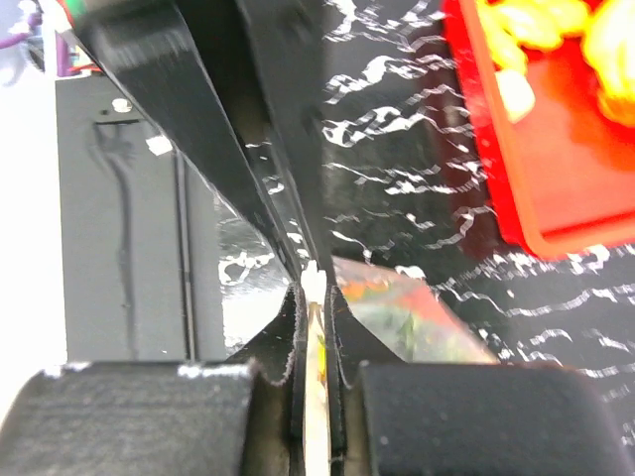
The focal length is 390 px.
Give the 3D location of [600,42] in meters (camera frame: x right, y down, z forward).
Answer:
(0.261, -0.187, 0.360)

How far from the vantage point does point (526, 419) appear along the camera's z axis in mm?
31

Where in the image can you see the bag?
(407, 317)

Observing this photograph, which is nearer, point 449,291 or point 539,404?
point 539,404

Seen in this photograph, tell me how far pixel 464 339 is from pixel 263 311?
202 mm

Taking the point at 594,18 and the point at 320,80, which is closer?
the point at 320,80

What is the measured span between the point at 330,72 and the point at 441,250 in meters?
0.216

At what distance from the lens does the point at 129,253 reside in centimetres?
38.9

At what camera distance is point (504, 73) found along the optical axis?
1.198ft

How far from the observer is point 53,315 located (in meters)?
0.385

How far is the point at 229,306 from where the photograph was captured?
38.9cm

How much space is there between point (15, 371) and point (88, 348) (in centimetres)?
7.7

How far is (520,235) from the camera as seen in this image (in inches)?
12.71

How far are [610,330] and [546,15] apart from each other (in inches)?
12.62

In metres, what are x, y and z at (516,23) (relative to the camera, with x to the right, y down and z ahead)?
(0.192, -0.216, 0.378)

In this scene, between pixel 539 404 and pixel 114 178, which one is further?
pixel 114 178

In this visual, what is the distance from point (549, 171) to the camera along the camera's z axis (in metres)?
0.393

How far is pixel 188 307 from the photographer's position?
39.0 cm
